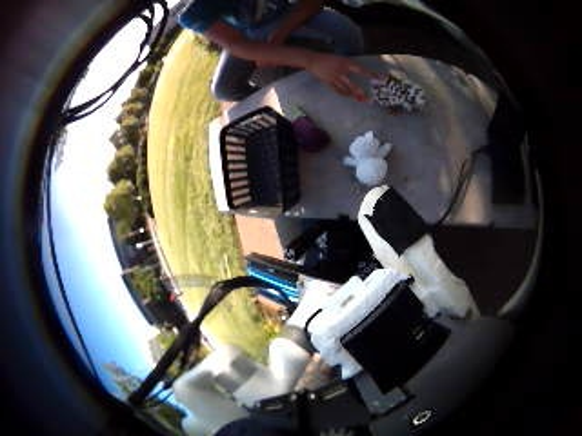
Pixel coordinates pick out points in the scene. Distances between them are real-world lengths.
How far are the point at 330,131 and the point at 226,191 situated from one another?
45.9 cm

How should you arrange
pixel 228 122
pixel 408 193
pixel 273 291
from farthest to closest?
1. pixel 228 122
2. pixel 273 291
3. pixel 408 193

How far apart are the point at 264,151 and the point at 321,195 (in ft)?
0.983

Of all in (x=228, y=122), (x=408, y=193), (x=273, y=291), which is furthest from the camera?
(x=228, y=122)

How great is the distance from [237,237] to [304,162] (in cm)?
157.4

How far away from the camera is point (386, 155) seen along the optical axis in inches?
13.09

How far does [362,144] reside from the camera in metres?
0.312

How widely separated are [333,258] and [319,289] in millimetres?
244

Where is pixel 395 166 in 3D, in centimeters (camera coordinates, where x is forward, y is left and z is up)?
(33.1, -31.1, 14.2)

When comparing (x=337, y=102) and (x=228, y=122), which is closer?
(x=337, y=102)

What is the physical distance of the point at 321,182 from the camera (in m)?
0.470

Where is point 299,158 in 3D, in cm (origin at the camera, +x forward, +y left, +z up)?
(48.7, -3.4, 20.4)

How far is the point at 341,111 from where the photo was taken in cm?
36.3

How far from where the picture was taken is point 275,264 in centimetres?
43.7

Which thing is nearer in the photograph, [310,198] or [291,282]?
[291,282]

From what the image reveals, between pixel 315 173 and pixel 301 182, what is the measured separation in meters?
0.067

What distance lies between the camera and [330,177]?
44.8 cm

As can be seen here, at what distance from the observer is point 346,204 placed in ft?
1.464

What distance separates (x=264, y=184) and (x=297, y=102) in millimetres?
360

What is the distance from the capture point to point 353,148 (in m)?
0.333

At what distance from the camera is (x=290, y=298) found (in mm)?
424

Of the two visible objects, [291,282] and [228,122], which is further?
[228,122]

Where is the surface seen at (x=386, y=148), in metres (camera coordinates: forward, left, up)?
(0.314, -0.271, 0.187)
